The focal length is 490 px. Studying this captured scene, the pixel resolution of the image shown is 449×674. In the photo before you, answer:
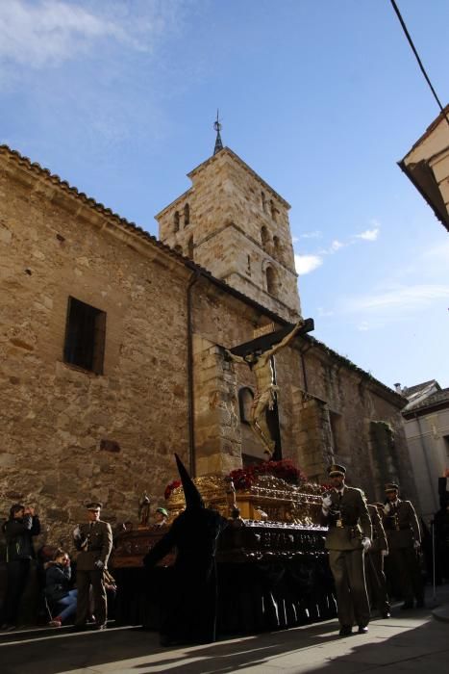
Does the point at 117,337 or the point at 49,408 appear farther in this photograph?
the point at 117,337

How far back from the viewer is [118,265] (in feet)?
35.0

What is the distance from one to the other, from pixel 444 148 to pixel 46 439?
9.39m

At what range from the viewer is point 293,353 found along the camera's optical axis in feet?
52.2

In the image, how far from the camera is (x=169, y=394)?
34.7ft

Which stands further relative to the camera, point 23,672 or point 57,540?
point 57,540

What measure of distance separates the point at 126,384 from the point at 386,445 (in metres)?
12.1

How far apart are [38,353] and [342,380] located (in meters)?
12.9

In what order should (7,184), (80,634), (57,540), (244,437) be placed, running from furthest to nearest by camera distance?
(244,437) > (7,184) > (57,540) > (80,634)

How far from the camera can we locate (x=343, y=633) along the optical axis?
443cm

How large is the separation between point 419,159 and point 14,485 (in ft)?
32.5

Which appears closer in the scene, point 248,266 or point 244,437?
point 244,437

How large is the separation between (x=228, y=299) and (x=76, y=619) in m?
9.04

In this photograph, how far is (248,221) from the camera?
24.8m

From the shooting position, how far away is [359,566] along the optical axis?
459 centimetres

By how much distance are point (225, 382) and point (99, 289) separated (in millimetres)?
3401

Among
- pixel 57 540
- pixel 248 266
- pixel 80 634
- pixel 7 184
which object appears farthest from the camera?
pixel 248 266

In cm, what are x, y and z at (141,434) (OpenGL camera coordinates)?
(-163, -192, -963)

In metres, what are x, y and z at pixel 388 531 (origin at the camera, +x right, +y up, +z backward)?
(2.34, -2.77, -6.96)

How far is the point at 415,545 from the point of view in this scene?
6.70 meters

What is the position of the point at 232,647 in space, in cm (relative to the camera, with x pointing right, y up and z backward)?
(6, -253, -399)

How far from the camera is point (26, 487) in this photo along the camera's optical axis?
7.43 metres

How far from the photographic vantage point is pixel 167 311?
11.4m
